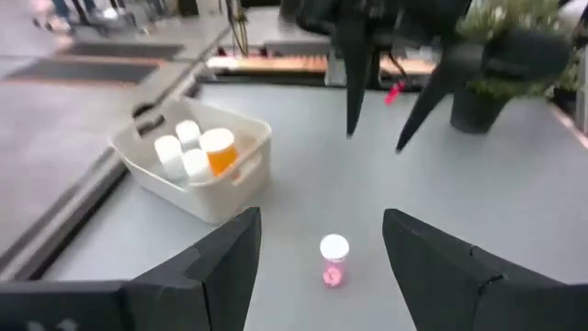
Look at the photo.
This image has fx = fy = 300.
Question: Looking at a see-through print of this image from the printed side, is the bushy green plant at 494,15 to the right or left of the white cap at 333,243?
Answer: Right.

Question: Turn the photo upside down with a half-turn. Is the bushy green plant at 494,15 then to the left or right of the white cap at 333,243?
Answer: Left.

